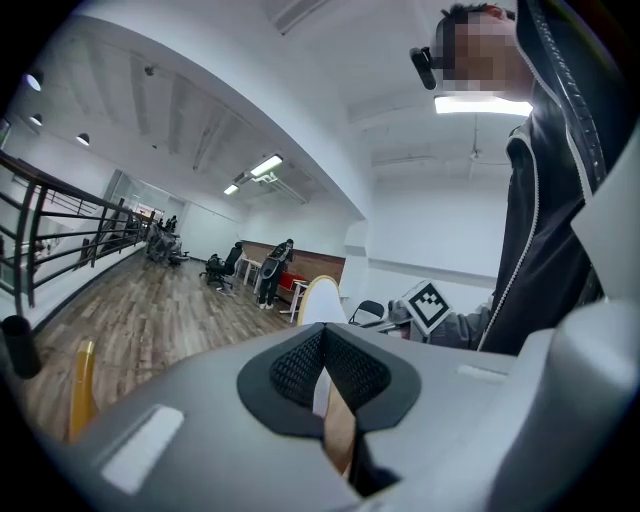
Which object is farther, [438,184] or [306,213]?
[306,213]

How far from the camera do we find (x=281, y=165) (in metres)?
3.175

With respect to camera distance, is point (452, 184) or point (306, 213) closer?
point (452, 184)

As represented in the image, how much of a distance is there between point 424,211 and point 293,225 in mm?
3155

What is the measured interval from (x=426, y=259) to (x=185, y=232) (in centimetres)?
691.5

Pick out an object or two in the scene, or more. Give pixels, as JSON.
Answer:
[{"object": "slipper", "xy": [323, 299]}]

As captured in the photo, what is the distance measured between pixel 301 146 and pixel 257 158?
2837 mm

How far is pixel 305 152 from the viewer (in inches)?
54.70

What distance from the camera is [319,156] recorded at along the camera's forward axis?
1.534 metres

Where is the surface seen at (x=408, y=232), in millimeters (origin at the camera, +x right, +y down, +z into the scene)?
(1399, -303, 2251)

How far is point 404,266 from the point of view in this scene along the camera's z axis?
2.231 metres

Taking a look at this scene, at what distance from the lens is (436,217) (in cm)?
202.5

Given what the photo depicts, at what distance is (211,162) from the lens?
381.8 cm

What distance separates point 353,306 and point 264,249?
339.7 centimetres

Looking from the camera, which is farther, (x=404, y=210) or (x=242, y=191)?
(x=242, y=191)

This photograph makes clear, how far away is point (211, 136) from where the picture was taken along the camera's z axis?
265.2 centimetres

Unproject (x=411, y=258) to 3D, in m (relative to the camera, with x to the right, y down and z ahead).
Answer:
(1.382, 0.116, 2.142)

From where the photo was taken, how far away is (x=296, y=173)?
11.195 ft
